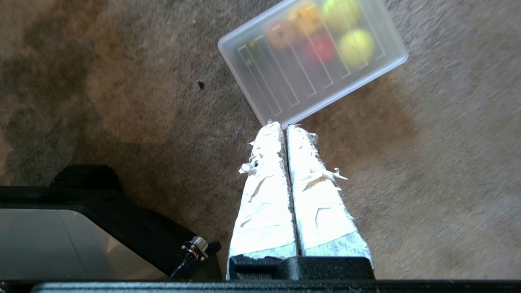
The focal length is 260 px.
### Let's figure out how wide the balls @ <356, 47> is.
58 millimeters

### how far apart the orange-tan die @ <281, 34> and the box @ <244, 79>
101 millimeters

### If you measured straight from the balls @ <356, 47> to the yellow die @ <305, 16> with a ruler, what would you get?
103 millimeters

